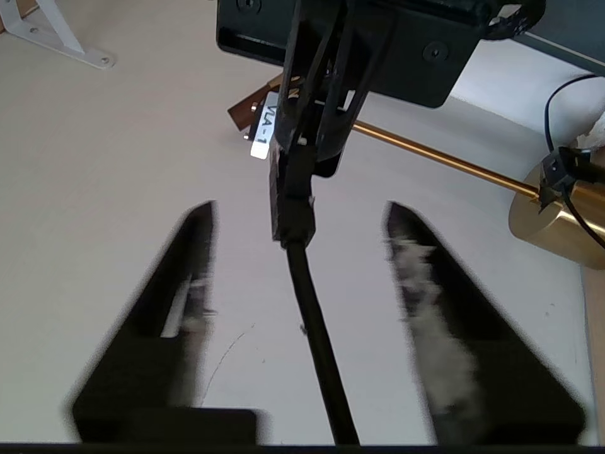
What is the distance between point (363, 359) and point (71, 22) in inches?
23.77

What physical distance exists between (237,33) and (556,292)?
1.705ft

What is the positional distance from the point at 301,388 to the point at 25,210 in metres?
0.343

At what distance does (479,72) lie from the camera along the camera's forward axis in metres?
0.660

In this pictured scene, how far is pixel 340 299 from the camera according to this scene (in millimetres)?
459

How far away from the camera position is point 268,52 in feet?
0.609

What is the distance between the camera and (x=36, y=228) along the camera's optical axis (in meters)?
0.408

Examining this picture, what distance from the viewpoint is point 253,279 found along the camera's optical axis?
44.3cm

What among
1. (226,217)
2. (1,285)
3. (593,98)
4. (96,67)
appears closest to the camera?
(1,285)

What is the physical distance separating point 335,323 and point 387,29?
34.7cm

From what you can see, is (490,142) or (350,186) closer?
(350,186)

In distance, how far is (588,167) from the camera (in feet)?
1.634

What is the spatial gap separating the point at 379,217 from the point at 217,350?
26.4 cm

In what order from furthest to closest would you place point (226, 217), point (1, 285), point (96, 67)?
point (96, 67)
point (226, 217)
point (1, 285)

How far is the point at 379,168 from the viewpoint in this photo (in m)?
0.580

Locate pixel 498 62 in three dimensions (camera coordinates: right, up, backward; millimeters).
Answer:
(288, 245, -638)

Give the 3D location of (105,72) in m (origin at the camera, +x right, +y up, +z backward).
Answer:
(-0.268, 0.210, -0.536)

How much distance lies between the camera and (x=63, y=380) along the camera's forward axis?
0.346 metres

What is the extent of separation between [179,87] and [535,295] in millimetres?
532

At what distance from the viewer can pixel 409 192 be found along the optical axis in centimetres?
57.0

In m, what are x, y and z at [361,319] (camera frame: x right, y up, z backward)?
(0.062, -0.100, -0.452)

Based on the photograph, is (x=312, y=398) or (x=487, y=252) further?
(x=487, y=252)

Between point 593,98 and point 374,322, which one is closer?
point 374,322
